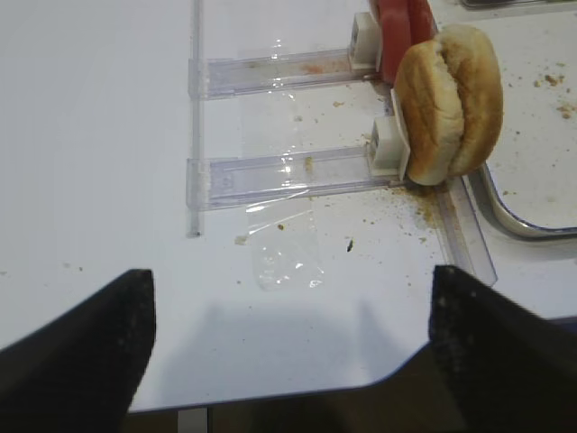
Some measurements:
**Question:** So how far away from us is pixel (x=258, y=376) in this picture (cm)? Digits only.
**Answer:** 25.2

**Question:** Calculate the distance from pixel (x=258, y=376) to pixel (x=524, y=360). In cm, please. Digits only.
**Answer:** 19.9

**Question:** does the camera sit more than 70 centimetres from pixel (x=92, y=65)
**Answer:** No

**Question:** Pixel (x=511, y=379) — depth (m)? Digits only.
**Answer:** 0.081

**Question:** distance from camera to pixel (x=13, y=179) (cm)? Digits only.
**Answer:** 32.8

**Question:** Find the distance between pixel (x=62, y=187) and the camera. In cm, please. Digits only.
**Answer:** 32.2

